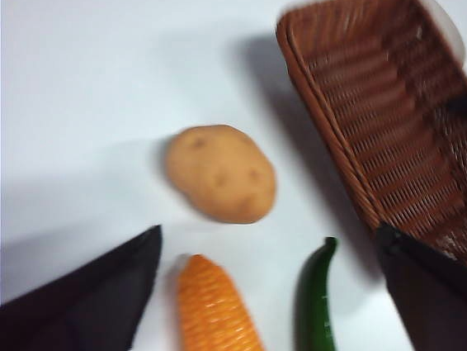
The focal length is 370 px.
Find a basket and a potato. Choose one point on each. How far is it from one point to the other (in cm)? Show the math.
Basket: at (404, 120), depth ≈ 41.9 cm
Potato: at (221, 173), depth ≈ 26.5 cm
Offset across the image ≈ 19.2 cm
Depth offset = 41.9 - 26.5 = 15.4 cm
Total distance = √(offset across the image² + depth offset²) = √(19.2² + 15.4²) = 24.6 cm
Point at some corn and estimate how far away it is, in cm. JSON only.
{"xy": [216, 313], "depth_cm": 22.8}
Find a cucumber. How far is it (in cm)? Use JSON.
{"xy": [315, 310], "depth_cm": 28.4}
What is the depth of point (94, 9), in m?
0.350
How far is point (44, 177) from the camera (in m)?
0.266
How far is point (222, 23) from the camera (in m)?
0.426
